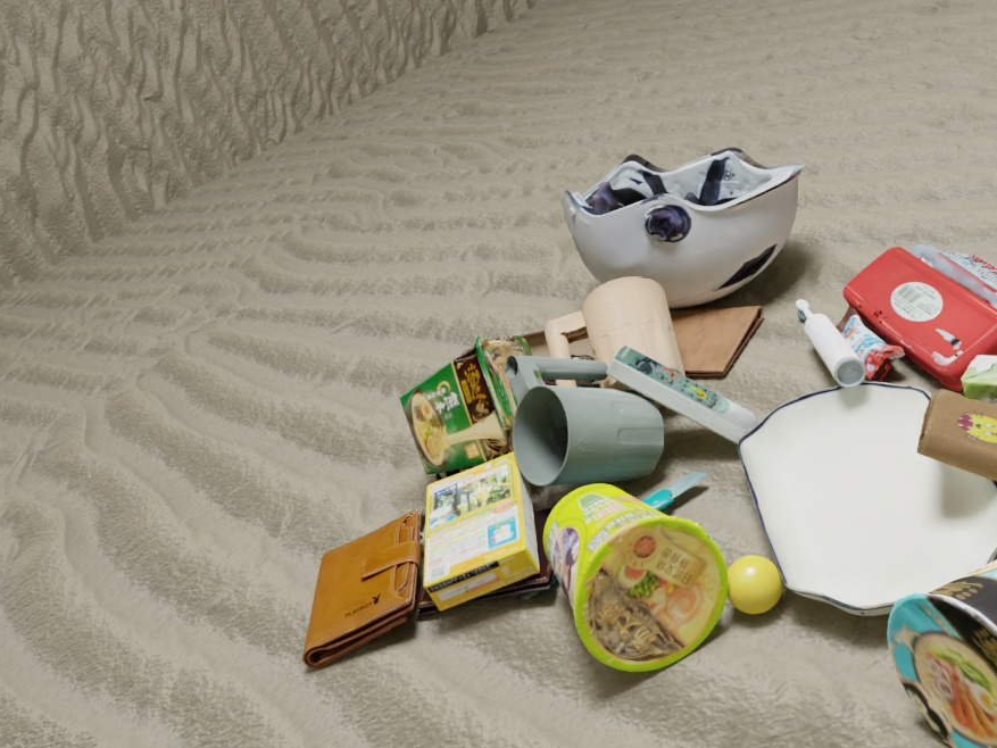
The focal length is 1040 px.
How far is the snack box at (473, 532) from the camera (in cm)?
85.6
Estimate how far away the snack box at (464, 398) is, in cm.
97.0
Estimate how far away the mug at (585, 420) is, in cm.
88.9
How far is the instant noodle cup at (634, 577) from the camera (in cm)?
74.8
